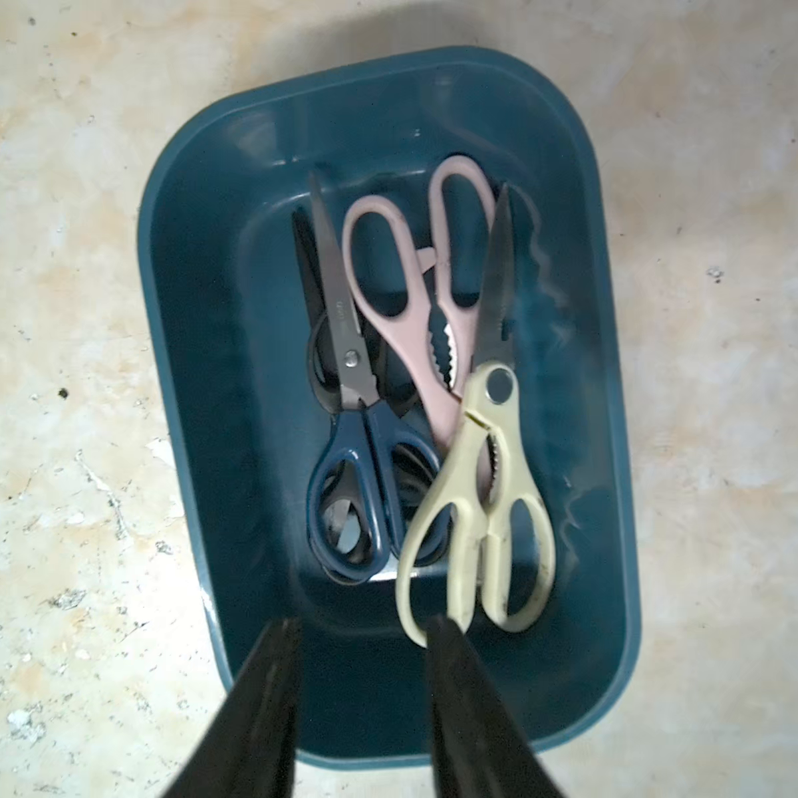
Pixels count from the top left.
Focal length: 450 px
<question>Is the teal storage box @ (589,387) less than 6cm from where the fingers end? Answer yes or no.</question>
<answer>No</answer>
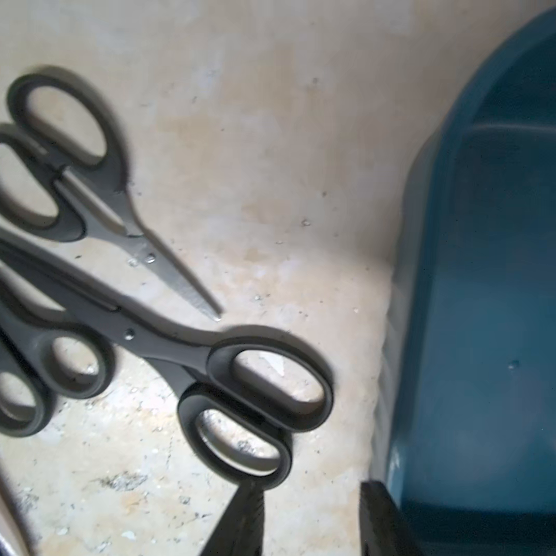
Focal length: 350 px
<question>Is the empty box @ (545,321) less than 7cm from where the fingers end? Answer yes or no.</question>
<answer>No</answer>
